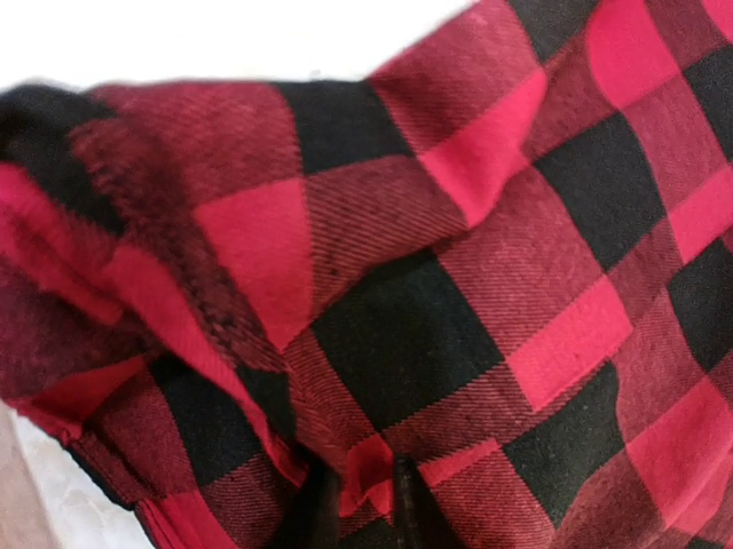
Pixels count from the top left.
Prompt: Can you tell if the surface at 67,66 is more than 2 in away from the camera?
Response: yes

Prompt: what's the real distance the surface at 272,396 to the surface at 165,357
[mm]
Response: 39 mm

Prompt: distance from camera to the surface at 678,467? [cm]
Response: 9.1 cm

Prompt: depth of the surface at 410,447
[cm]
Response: 9.4 cm

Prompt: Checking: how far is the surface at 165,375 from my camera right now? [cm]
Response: 9.8 cm

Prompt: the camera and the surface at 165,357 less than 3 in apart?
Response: no

